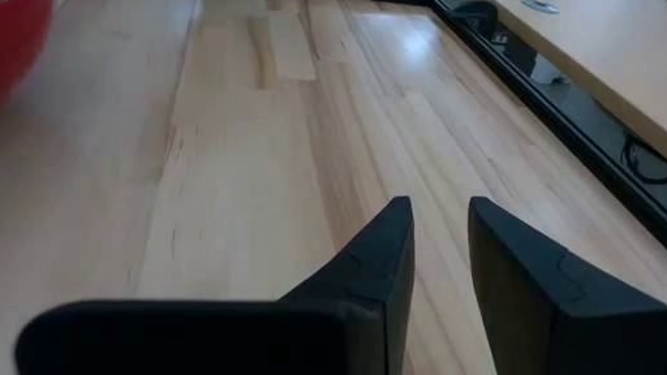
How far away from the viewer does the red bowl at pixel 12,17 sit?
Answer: 9.7 inches
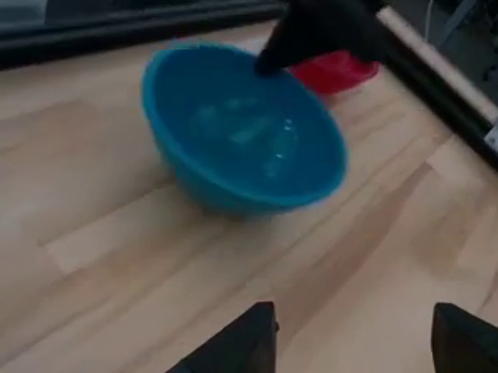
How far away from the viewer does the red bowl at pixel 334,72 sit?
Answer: 18.7 inches
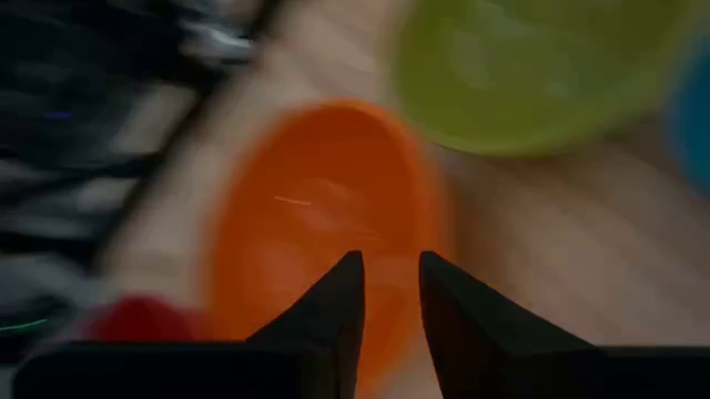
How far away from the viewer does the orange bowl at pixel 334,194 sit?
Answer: 13.0 inches
